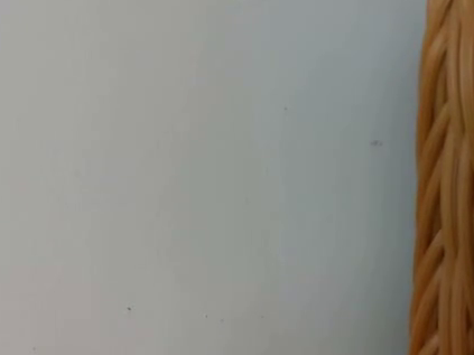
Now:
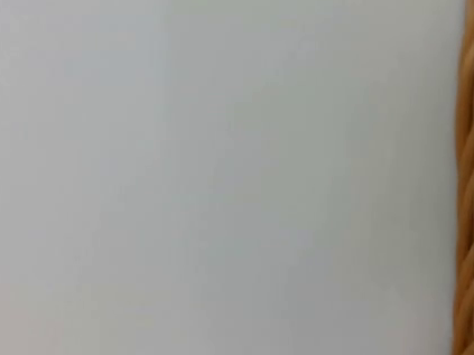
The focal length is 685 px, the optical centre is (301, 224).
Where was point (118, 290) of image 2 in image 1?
out of view
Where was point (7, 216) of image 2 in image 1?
out of view
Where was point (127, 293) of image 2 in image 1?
out of view
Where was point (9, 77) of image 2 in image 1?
out of view
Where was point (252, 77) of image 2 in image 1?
out of view
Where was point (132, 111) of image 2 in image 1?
out of view
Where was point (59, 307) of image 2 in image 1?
out of view
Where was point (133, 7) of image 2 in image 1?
out of view
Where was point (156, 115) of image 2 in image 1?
out of view
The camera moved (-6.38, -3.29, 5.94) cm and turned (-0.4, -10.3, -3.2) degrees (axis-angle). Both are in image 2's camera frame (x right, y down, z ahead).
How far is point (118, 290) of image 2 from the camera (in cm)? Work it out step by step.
Same point in image 1: out of view, so can't triangulate
Depth ≈ 13.6 cm
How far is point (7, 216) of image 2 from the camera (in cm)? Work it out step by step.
Same point in image 1: out of view, so can't triangulate
Depth ≈ 12.6 cm
